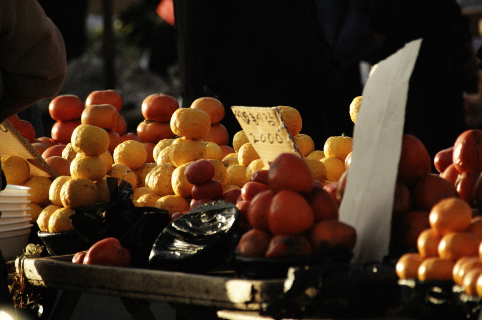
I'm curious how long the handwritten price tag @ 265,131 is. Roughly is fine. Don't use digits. fifteen centimetres
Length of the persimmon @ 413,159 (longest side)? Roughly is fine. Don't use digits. eight centimetres
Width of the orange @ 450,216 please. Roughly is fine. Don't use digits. seven centimetres
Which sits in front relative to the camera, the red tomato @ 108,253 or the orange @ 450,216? the orange
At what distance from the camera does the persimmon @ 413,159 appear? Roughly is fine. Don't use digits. one hundred thirty-six centimetres
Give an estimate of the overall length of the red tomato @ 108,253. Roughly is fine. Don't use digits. eight centimetres
